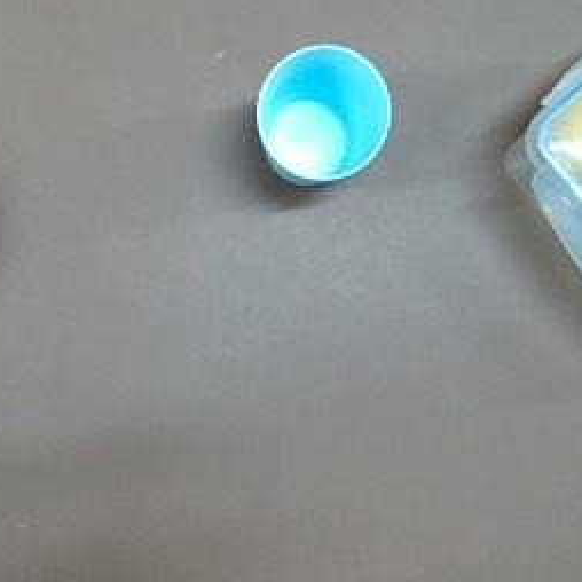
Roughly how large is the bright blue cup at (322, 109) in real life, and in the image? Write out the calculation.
Actual span ≈ 8.2 cm
Edge pixels: (302, 48), (345, 177)
Span in the image = √((345 − 302)² + (177 − 48)²) = 136 px
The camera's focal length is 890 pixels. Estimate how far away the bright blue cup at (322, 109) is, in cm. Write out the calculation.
Distance = focal length × actual span ÷ span in the image = 890 × 8.2 ÷ 136 = 53.7 cm
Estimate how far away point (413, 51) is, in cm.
57.5
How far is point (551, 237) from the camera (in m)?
0.585
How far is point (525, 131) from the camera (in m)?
0.578
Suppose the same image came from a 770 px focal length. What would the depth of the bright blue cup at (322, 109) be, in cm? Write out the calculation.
Distance = focal length × actual span ÷ span in the image = 770 × 8.2 ÷ 136 = 46.4 cm
